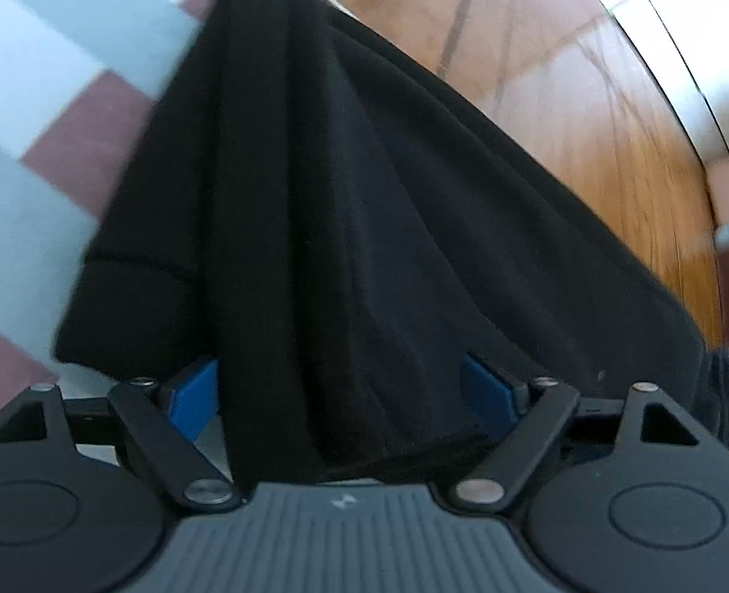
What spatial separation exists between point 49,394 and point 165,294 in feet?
0.275

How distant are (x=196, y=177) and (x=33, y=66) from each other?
0.382 ft

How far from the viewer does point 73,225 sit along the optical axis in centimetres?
17.4

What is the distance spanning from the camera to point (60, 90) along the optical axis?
176mm

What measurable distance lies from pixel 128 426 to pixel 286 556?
0.046 meters

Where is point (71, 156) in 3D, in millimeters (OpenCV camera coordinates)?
(-137, -65, 177)

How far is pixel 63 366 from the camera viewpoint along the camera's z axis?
161 millimetres

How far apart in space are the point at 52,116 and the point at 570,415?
0.239 metres

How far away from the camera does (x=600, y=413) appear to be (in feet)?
0.294

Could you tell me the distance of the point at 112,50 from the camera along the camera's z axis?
0.640ft

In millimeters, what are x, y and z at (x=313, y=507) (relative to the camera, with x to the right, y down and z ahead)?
(-7, 31, 63)

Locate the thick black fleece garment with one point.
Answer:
(337, 215)

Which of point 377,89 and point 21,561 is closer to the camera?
point 21,561

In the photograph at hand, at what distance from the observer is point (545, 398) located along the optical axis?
94 mm

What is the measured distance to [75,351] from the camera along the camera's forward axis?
0.145 m

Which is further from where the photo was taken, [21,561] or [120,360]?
[120,360]

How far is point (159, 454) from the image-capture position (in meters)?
0.074

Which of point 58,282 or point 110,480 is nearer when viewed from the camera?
point 110,480
